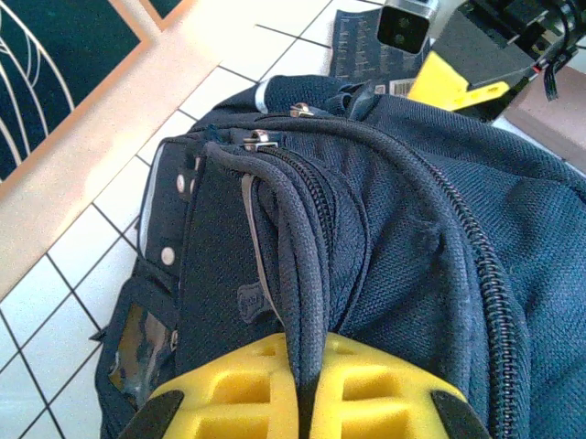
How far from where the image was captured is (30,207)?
0.497 metres

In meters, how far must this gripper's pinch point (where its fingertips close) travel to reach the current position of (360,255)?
0.030

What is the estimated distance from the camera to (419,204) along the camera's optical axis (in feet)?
0.319

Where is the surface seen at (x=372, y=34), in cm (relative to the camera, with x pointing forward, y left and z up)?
(49.8, -11.2, 26.0)

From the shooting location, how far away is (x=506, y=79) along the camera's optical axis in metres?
0.225

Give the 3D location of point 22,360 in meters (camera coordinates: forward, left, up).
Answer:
(0.469, 0.352, -0.182)

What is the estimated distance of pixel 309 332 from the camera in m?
0.072

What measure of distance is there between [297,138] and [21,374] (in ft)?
1.735

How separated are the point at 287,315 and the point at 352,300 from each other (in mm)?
24

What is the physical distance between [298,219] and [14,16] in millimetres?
488

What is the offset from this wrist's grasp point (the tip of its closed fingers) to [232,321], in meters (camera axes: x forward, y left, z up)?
(0.022, 0.020, 0.002)

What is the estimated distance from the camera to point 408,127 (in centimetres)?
17.1

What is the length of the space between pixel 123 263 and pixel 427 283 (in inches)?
18.68

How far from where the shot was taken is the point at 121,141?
21.40 inches

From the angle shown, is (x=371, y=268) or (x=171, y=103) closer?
(x=371, y=268)

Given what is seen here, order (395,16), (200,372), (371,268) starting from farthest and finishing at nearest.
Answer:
(395,16), (371,268), (200,372)

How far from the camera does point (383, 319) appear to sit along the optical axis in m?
0.092

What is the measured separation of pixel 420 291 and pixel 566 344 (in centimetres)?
5.2

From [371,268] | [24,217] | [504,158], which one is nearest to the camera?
[371,268]

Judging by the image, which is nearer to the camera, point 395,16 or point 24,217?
point 395,16

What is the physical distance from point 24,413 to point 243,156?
517mm

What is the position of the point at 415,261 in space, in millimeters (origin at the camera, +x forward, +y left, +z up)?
(92, -32, -10)

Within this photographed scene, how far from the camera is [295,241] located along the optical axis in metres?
0.079

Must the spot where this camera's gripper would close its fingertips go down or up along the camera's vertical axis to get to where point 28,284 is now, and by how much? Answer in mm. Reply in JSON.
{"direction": "down", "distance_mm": 59}

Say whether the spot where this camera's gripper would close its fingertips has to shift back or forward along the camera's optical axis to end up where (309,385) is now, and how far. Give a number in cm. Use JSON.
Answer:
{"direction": "back", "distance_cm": 2.3}

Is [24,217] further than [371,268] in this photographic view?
Yes

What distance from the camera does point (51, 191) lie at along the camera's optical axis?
1.664ft
